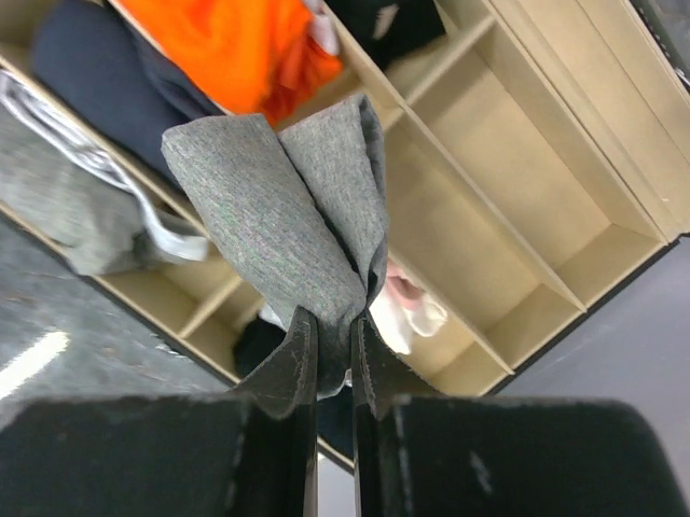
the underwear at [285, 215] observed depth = 13.4 cm
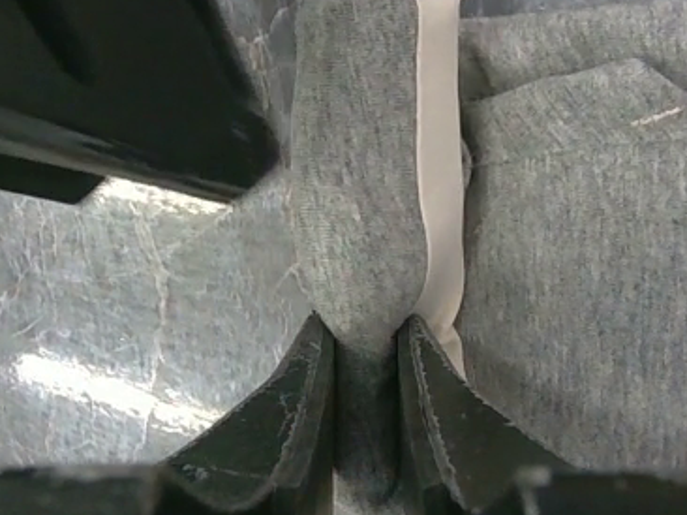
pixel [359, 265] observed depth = 13.8 cm
